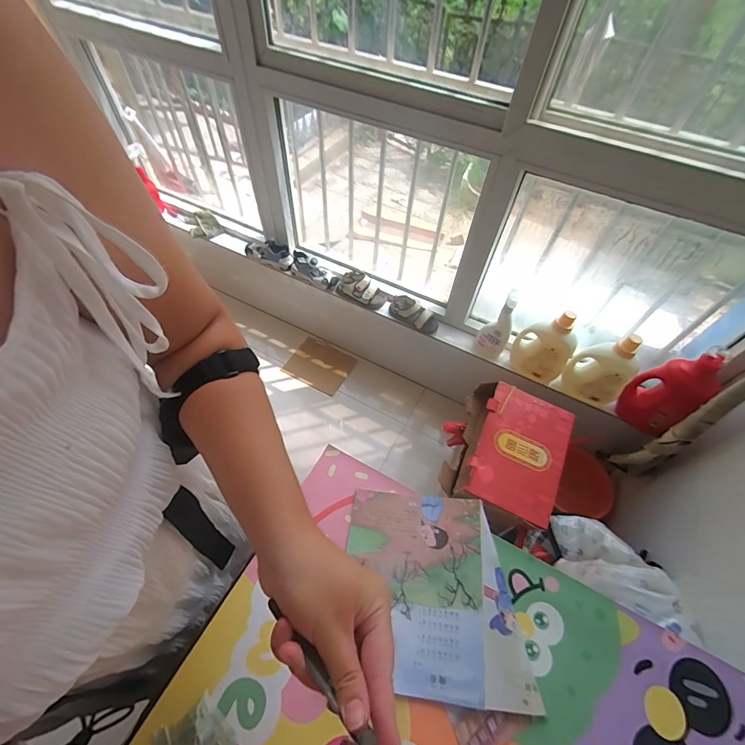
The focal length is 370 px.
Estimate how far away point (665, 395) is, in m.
1.061
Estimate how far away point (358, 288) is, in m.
1.384
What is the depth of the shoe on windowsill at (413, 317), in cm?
137.1
